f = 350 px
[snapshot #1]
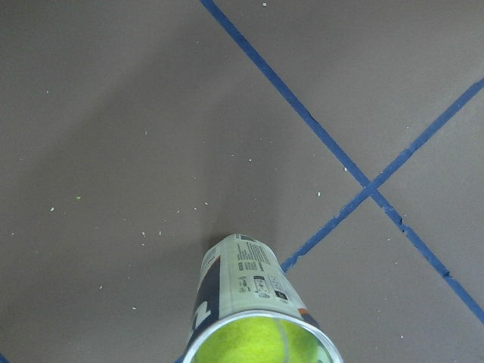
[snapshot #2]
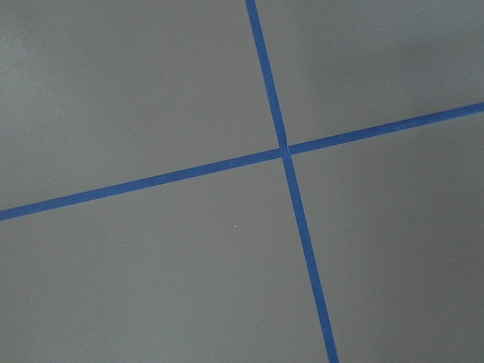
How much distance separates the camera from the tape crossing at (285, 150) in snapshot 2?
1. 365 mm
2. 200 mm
1. 365 mm
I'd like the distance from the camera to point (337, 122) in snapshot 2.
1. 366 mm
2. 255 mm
1. 366 mm
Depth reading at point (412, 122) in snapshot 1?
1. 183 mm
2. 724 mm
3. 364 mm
3. 364 mm
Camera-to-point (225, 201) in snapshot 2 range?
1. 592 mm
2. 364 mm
2. 364 mm
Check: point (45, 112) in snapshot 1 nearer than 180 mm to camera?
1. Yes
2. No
2. No
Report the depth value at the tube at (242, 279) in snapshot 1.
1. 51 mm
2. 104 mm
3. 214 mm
3. 214 mm
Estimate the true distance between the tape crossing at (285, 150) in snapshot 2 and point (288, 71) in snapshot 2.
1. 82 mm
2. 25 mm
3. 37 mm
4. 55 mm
1. 82 mm
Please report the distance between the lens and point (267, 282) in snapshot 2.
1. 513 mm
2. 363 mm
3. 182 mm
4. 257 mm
2. 363 mm
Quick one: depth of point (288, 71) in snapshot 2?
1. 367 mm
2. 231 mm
1. 367 mm
